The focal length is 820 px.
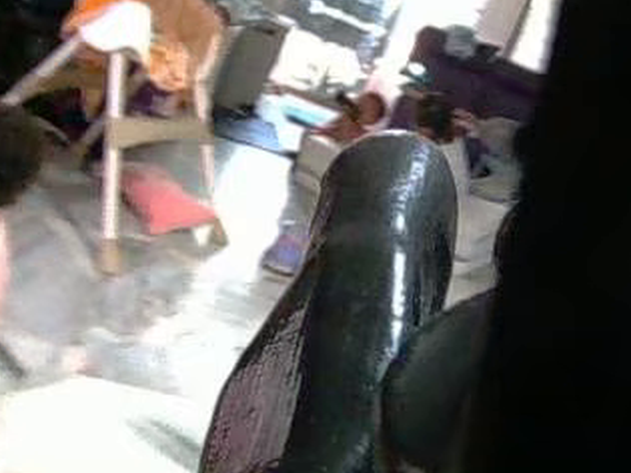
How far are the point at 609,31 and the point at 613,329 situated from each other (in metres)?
0.02

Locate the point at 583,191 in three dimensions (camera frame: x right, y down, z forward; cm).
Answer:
(1.7, -0.3, 4.9)

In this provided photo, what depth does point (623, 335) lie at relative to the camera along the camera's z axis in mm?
51

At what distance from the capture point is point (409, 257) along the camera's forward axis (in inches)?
3.20

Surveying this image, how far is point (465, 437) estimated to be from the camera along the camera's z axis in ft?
0.19

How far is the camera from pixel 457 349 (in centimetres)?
6.1

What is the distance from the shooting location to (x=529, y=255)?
0.169 ft

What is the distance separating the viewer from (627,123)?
4.8cm

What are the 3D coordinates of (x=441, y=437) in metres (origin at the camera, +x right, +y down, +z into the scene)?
(0.009, 0.014, 0.059)

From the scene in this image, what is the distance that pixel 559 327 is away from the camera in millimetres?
51

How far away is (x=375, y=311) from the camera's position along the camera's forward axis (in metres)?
0.07

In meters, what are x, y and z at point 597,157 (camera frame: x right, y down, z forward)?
(0.017, -0.005, 0.049)

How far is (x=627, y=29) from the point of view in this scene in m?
0.05
